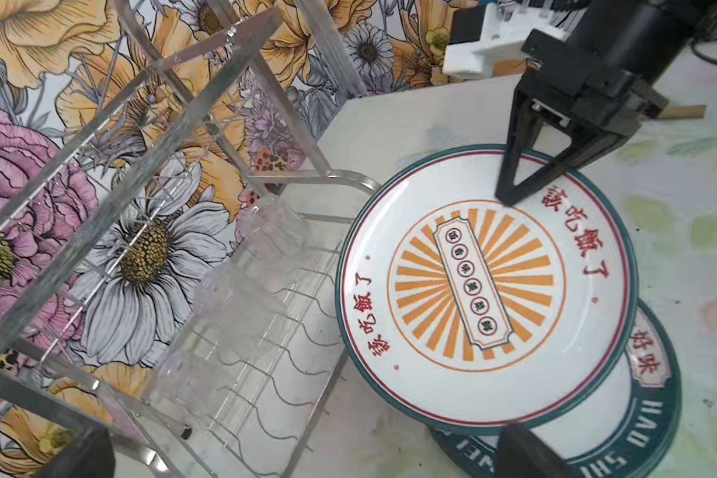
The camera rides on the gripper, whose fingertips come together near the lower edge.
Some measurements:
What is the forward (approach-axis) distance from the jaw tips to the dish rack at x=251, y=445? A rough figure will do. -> 248 millimetres
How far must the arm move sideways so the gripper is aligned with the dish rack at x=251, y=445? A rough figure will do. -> Left by 60 millimetres
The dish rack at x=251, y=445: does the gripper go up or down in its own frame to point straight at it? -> Down
